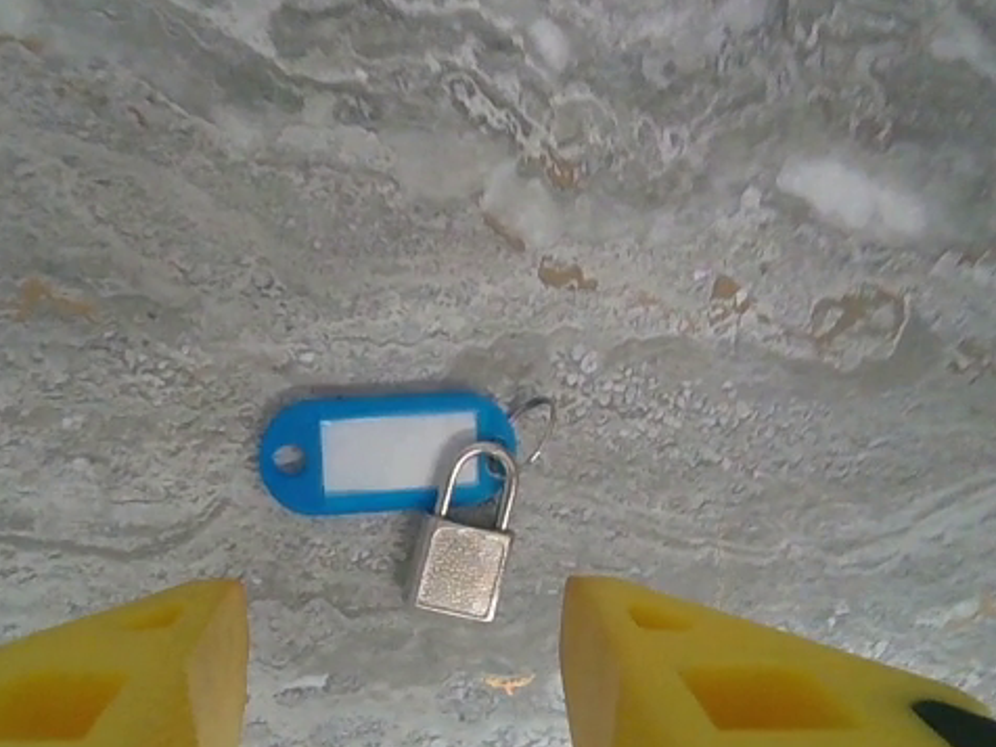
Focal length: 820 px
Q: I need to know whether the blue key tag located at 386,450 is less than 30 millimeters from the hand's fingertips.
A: No.
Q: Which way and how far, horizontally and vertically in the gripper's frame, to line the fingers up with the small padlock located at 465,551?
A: Right 12 millimeters / down 34 millimeters.
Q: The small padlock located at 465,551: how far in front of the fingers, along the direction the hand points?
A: 52 millimeters.
